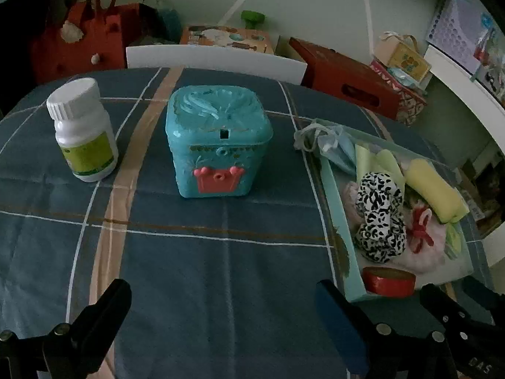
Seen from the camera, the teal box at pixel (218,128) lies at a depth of 15 cm.
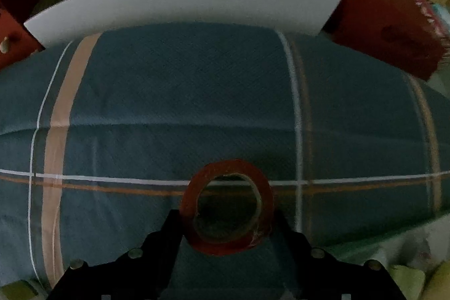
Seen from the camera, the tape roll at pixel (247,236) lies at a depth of 11 cm.
